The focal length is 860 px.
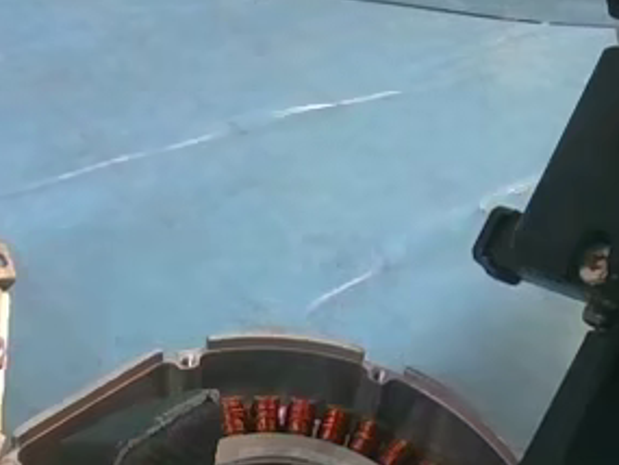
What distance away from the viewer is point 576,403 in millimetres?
112

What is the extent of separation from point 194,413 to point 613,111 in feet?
0.208

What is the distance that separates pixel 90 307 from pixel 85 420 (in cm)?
8.4

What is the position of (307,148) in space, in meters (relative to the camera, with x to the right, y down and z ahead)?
(0.000, -0.026, 0.278)

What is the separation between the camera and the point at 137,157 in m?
0.266

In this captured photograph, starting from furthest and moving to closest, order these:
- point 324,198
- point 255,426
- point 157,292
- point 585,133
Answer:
point 324,198
point 157,292
point 255,426
point 585,133

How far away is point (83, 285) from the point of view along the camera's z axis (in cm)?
22.1

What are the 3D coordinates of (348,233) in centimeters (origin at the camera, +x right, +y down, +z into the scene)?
(1.2, 0.1, 24.7)

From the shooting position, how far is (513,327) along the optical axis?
0.223m

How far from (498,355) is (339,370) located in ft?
0.261

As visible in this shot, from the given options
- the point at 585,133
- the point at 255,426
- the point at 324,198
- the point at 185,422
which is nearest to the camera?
the point at 185,422

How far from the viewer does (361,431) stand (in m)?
0.141

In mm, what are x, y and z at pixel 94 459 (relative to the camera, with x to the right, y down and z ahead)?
(-19, 20, 77)

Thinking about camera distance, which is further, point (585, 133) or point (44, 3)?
point (44, 3)

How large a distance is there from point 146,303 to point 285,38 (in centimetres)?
14.8

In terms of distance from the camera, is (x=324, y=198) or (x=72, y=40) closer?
(x=324, y=198)

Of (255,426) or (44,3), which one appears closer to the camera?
(255,426)

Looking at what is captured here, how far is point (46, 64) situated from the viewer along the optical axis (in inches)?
11.87

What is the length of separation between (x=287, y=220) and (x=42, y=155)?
2.93 inches

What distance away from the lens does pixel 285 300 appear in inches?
8.78

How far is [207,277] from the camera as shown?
0.228 metres

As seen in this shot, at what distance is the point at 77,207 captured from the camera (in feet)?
0.805

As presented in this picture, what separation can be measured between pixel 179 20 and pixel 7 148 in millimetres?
97
